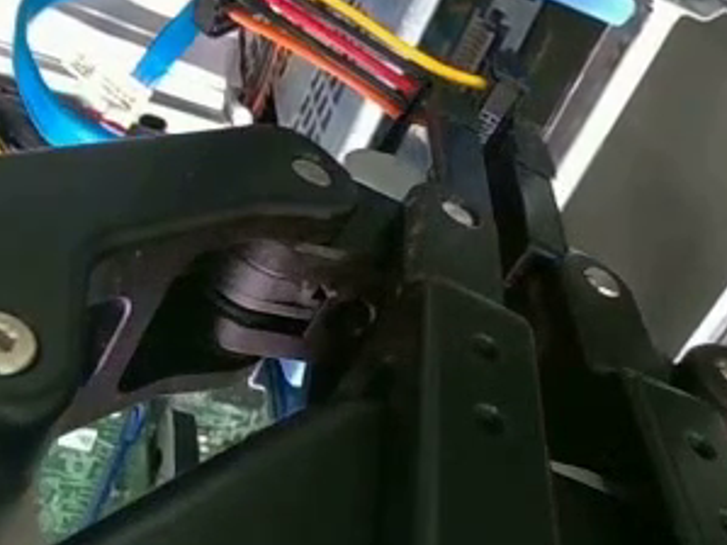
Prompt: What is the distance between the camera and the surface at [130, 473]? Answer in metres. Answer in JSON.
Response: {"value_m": 0.368}

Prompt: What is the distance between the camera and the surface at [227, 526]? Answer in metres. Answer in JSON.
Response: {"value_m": 0.075}

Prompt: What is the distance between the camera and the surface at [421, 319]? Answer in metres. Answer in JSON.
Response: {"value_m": 0.097}

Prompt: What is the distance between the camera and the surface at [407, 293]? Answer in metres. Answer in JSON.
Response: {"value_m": 0.104}

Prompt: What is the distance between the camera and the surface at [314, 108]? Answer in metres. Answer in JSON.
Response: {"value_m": 0.210}

